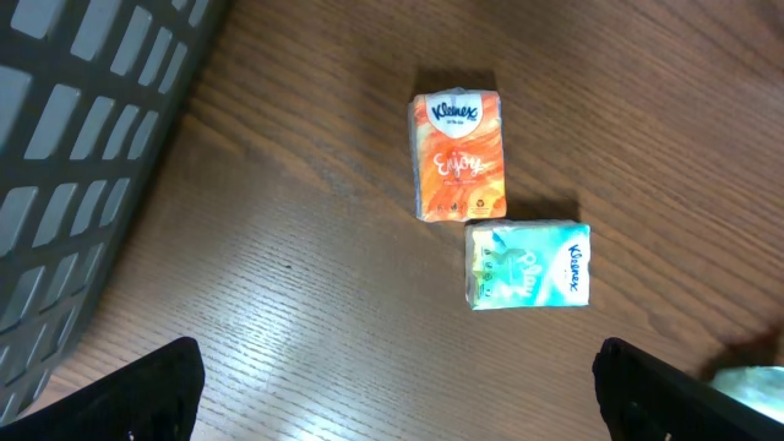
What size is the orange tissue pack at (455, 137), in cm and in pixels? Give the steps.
Physical size ≈ 7.6 cm
Edge pixels: (453, 90), (461, 220)
Apparent size = sqrt((461 - 453)^2 + (220 - 90)^2) = 130 px
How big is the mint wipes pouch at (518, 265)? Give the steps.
Physical size ≈ 7.3 cm
Edge pixels: (467, 265), (587, 265)
Apparent size = 587 - 467 = 120 px
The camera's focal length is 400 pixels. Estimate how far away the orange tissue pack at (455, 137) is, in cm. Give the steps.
Distance from the camera = focal length * physical size / apparent size = 400 * 7.6 / 130 = 23.4 cm
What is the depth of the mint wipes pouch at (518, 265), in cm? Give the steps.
Distance from the camera = focal length * physical size / apparent size = 400 * 7.3 / 120 = 24.3 cm
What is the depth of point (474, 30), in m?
0.253
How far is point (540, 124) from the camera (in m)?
0.262
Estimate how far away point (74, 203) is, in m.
0.163
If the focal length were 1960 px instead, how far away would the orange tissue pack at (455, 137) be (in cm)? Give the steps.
Distance from the camera = focal length * physical size / apparent size = 1960 * 7.6 / 130 = 114.6 cm
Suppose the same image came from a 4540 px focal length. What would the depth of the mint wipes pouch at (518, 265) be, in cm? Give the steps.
Distance from the camera = focal length * physical size / apparent size = 4540 * 7.3 / 120 = 276.2 cm
